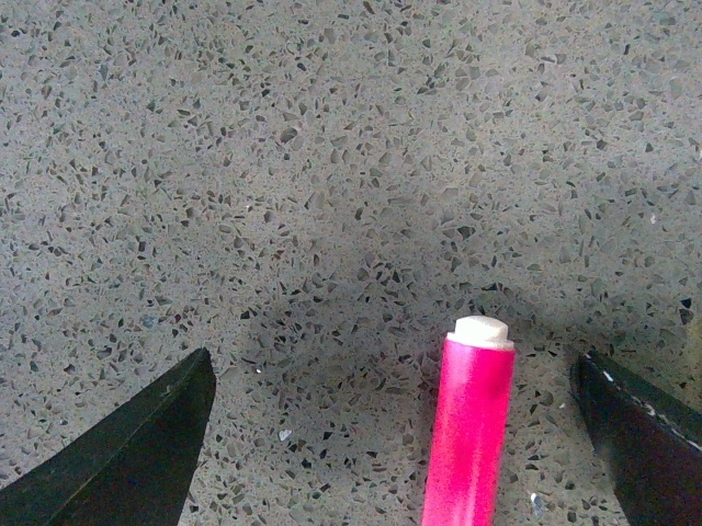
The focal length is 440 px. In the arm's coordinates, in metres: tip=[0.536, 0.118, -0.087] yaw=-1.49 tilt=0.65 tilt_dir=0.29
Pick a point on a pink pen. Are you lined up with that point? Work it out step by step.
Pink pen: at (478, 351)
Going straight down, the gripper lands at: (387, 364)
Error right in the image ≈ 0.019 m
Error up in the image ≈ 0.004 m
Image right, in the arm's axes = (cos(yaw), sin(yaw)) = (cos(-1.49), sin(-1.49)) = (0.081, -0.997)
Image up, in the arm's axes = (-sin(yaw), cos(yaw)) = (0.997, 0.081)
Move = error right · image right + error up · image up = 0.019 · (0.081, -0.997) + 0.004 · (0.997, 0.081) = (0.006, -0.019) m
New position = tip + move = (0.536, 0.118) + (0.006, -0.019) = (0.542, 0.099) m
Length of the move = √(0.006² + (-0.019)²) = 0.01992 m
Lined up (within 0.02 m)? 0.01992 < 0.02, so yes
